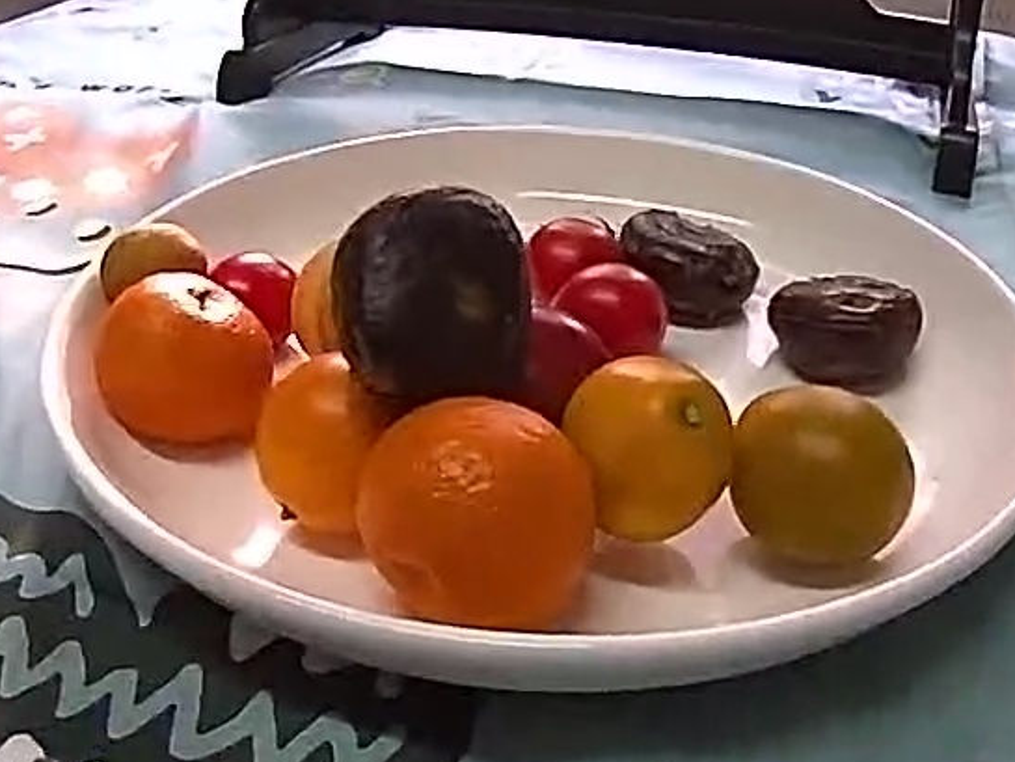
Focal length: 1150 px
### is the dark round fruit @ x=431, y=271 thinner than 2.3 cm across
Nope.

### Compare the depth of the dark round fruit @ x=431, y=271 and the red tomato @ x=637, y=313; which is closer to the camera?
Going with the dark round fruit.

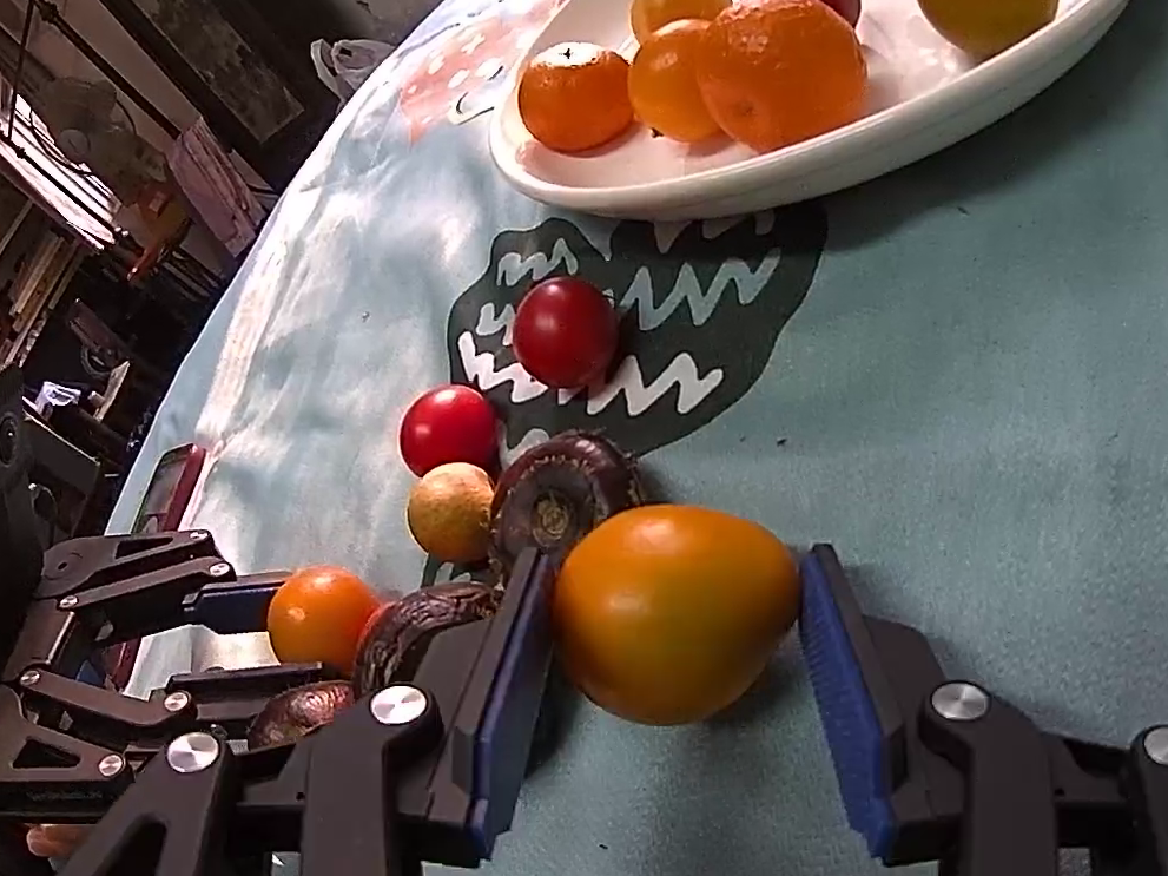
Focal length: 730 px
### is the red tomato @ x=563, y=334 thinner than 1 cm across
Nope.

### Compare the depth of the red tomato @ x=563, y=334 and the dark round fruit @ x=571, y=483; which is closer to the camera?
Going with the dark round fruit.

